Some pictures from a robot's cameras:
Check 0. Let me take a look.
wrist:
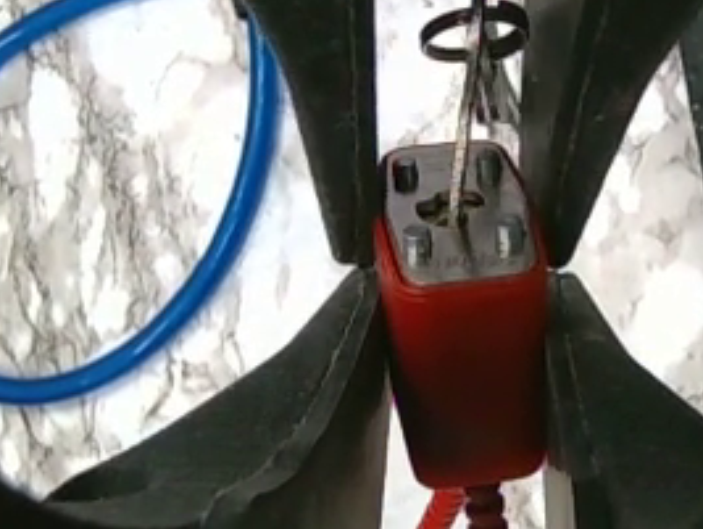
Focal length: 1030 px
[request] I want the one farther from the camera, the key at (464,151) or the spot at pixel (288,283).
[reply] The spot at pixel (288,283).
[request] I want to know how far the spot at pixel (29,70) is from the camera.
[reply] 52 centimeters.
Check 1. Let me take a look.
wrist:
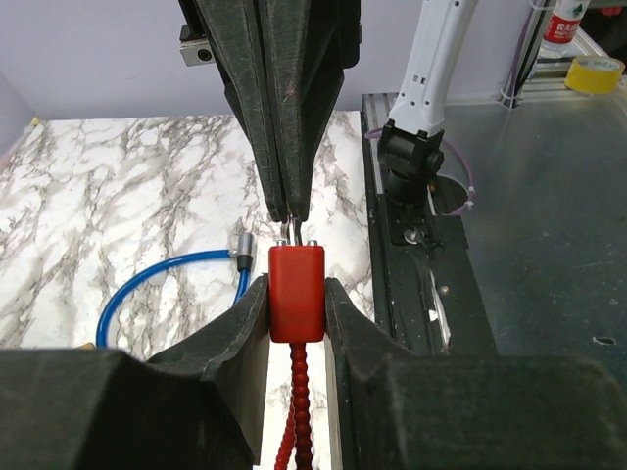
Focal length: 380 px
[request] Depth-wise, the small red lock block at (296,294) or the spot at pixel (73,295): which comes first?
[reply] The small red lock block at (296,294).
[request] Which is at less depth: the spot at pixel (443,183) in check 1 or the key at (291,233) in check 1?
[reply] The key at (291,233) in check 1.
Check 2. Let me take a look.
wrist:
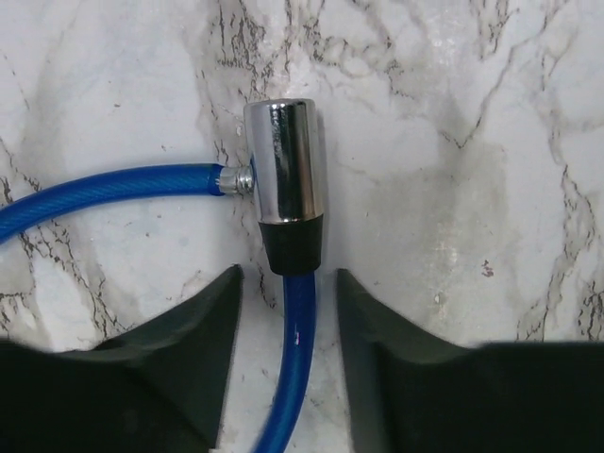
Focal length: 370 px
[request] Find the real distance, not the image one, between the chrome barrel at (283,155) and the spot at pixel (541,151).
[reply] 10 centimeters.
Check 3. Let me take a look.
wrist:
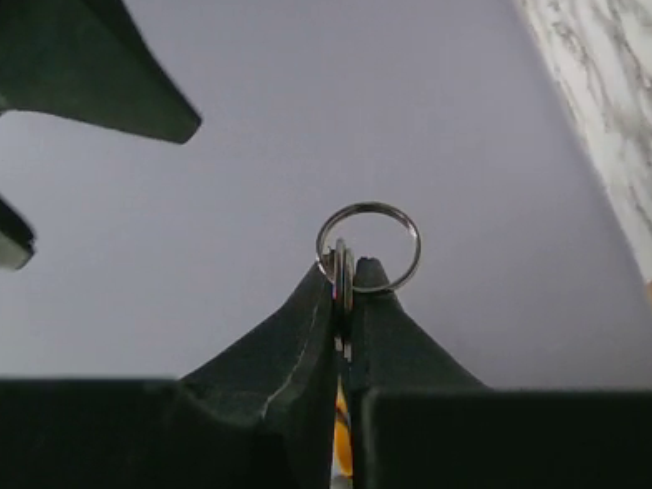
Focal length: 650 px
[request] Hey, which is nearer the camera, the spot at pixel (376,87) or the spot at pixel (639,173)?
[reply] The spot at pixel (639,173).
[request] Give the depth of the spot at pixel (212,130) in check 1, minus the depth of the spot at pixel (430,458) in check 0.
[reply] 66 centimeters.
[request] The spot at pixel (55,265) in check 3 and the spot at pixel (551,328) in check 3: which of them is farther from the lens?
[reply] The spot at pixel (55,265) in check 3.
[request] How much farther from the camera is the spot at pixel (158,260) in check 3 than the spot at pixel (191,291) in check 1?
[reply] 26 centimeters.
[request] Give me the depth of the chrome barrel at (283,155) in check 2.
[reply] 12 centimeters.
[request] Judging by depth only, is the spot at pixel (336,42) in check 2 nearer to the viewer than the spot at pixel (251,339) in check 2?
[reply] Yes.
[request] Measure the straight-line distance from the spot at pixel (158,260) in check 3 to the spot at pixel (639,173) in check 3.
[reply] 55 centimeters.
